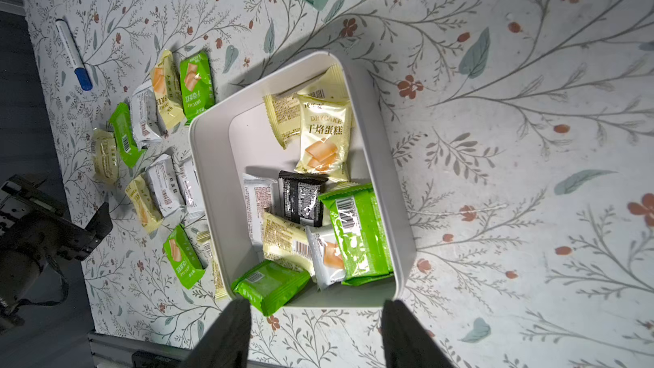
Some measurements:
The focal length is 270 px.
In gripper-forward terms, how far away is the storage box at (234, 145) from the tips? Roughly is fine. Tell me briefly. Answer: 0.24 meters more.
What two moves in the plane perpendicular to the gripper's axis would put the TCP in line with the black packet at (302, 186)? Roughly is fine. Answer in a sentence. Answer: To line the gripper up with the black packet at (302, 186) in its own frame, it should move 0.02 meters to the left and 0.05 meters down.
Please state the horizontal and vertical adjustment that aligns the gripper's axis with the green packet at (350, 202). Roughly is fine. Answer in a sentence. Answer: Move 0.02 meters to the right and 0.03 meters down.
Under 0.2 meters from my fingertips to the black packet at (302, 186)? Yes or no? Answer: Yes
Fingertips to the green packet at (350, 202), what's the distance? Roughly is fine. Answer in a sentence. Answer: It's 0.12 meters.
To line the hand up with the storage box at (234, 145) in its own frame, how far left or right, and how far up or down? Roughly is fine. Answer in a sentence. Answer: To center the storage box at (234, 145) on the tool axis, the gripper moves 0.10 meters to the left and 0.05 meters down.
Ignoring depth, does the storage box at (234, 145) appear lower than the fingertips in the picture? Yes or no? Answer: No.
